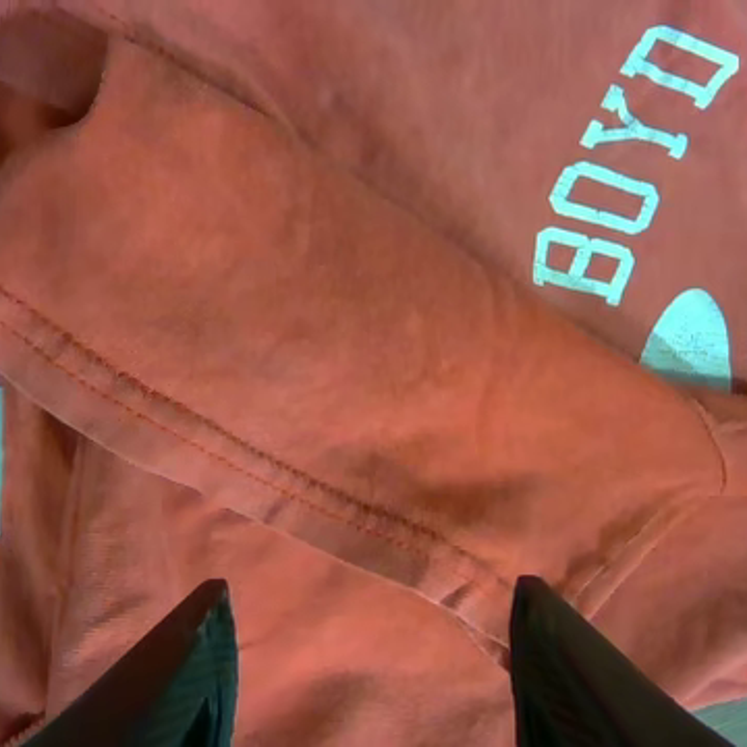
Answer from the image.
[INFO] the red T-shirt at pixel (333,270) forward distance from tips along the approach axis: 8.8 cm
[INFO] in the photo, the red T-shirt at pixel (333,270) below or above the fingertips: above
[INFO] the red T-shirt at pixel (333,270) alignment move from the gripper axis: 1.1 cm left, 2.2 cm up
